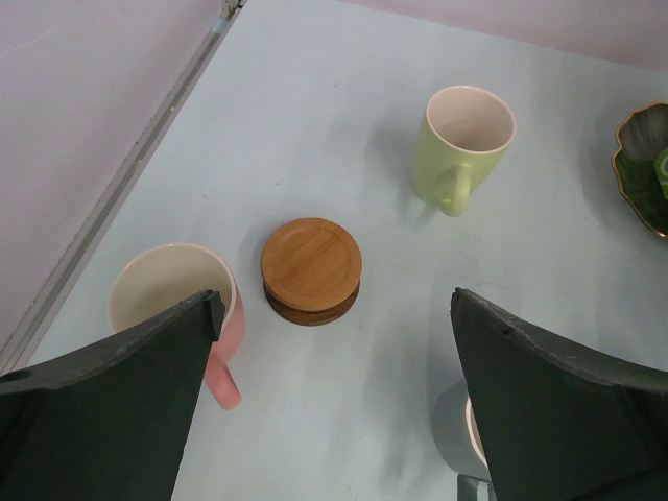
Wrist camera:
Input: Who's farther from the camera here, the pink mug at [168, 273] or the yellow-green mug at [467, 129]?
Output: the yellow-green mug
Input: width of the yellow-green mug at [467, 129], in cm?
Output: 7.5 cm
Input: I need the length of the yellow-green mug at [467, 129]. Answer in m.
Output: 0.114 m
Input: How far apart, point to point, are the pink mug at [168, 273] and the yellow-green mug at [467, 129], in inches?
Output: 12.0 in
